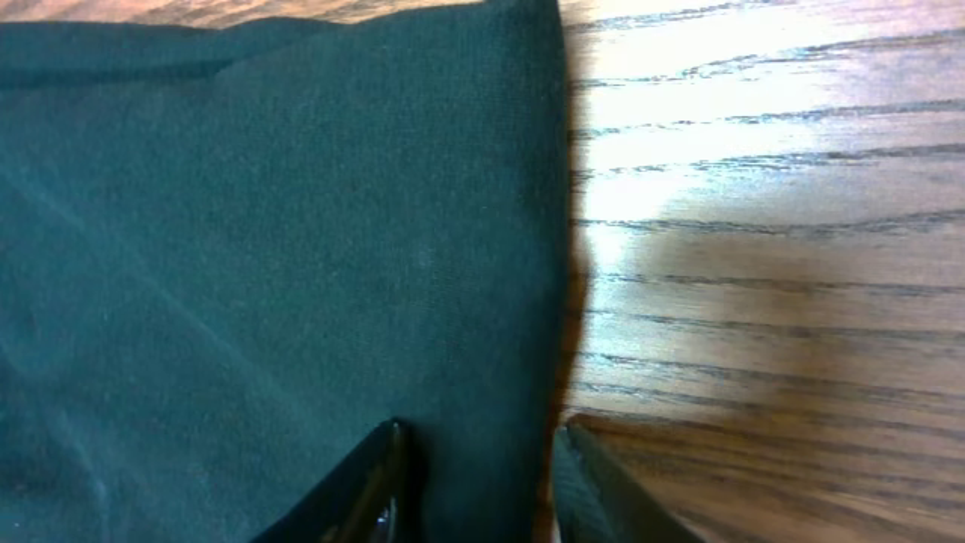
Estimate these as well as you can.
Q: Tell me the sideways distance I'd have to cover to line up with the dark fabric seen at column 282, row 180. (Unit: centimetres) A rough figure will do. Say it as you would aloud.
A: Five centimetres to the left
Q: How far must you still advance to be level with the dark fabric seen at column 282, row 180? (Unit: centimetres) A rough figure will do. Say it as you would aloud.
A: Four centimetres
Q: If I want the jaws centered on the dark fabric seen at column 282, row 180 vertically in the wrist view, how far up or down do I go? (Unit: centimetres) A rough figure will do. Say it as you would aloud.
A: Four centimetres up
